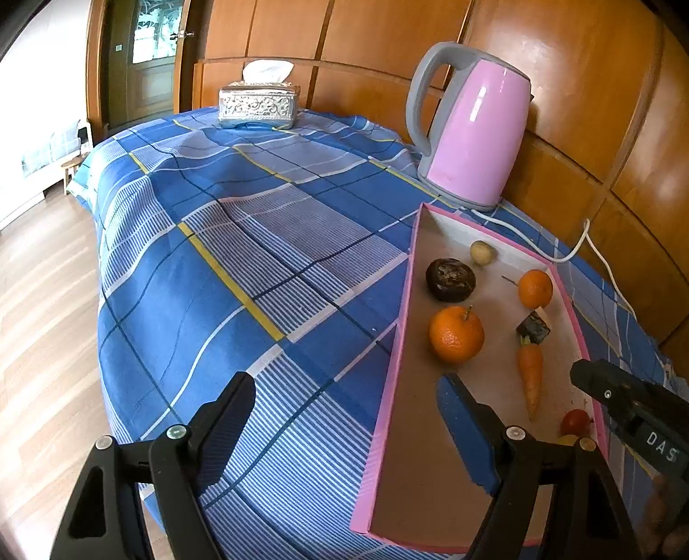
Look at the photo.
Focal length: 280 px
| pixel (x=184, y=238) camera depth | 22 cm |
| pixel (x=564, y=405) camera depth | 16 cm |
| more distant of pixel (x=538, y=284) / pixel (x=384, y=153) | pixel (x=384, y=153) |
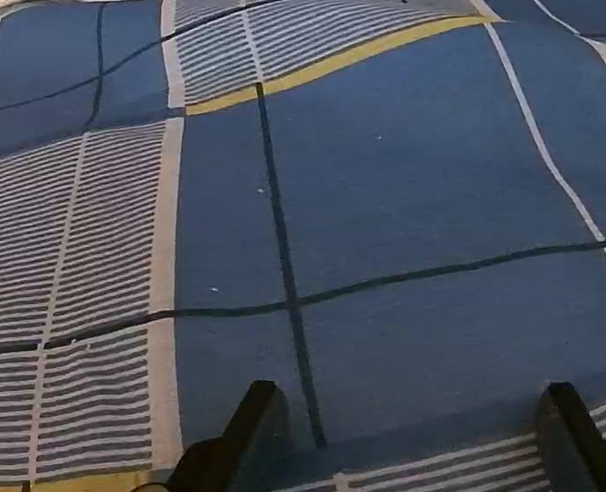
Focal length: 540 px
| pixel (x=295, y=211) camera depth | 17 cm |
| pixel (x=284, y=1) camera depth | 23 cm |
| more distant of pixel (x=361, y=126) / pixel (x=71, y=5) | pixel (x=71, y=5) |
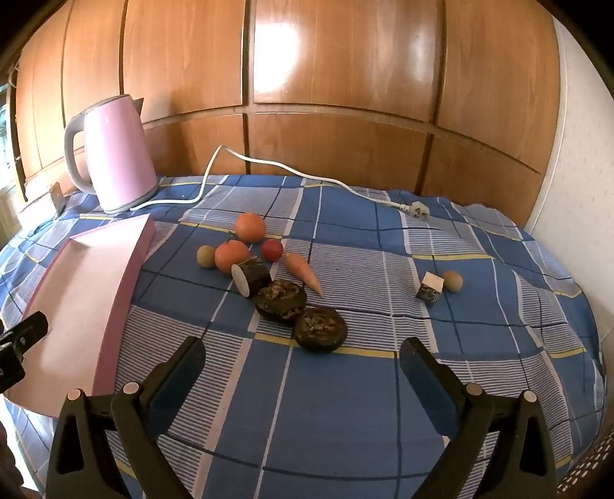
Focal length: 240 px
| pixel (x=420, y=257) camera depth | 30 cm |
| pixel (x=345, y=223) camera depth | 35 cm |
| more distant of pixel (x=423, y=354) / pixel (x=392, y=394) | pixel (x=392, y=394) |
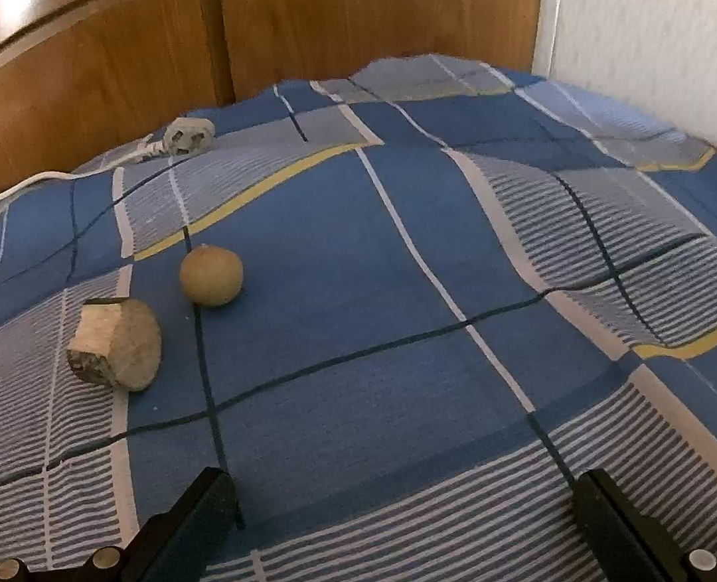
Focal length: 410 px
| pixel (x=373, y=78) camera depth | 38 cm |
| pixel (x=678, y=365) camera depth | 11 cm |
| more distant of pixel (x=282, y=216) / pixel (x=591, y=284) | pixel (x=282, y=216) |
